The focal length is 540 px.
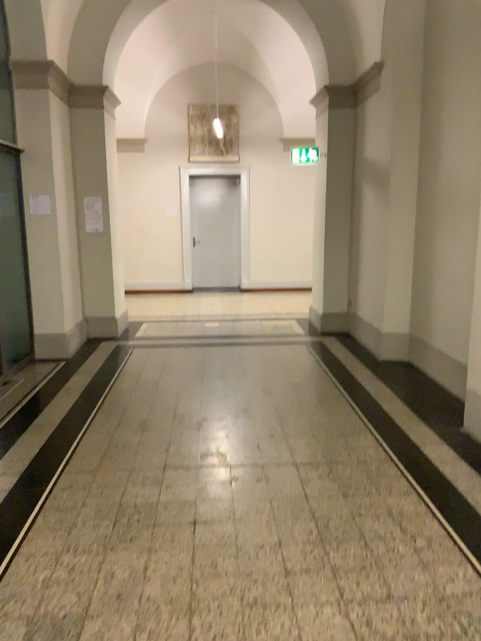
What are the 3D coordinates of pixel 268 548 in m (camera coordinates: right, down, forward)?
(0.13, 1.08, 2.46)

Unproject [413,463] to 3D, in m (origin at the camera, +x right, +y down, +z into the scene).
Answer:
(1.10, 0.95, 3.39)

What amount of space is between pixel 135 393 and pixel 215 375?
0.78 meters

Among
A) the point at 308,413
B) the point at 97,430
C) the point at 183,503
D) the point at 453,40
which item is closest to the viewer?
the point at 183,503

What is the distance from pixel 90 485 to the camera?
3037mm

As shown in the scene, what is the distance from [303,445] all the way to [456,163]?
2641 mm

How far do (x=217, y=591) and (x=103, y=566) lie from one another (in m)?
0.54

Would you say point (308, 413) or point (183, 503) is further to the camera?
point (308, 413)

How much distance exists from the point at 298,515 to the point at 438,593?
0.76 meters

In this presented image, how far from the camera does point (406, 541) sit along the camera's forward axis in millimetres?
2504

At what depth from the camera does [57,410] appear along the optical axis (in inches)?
162

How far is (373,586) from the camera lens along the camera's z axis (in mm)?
2199

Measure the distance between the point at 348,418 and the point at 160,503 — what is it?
5.65 feet

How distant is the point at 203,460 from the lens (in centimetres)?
334

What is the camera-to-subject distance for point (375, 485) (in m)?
3.04

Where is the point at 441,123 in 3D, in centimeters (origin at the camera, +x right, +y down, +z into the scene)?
(174, -164, 462)

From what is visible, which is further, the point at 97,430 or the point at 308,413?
the point at 308,413

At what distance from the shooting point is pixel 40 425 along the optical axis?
3865mm

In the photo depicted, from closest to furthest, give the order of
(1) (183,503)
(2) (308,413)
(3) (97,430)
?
(1) (183,503)
(3) (97,430)
(2) (308,413)

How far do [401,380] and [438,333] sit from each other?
1.78ft

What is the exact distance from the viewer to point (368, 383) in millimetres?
4605

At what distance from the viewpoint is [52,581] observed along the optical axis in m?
2.25
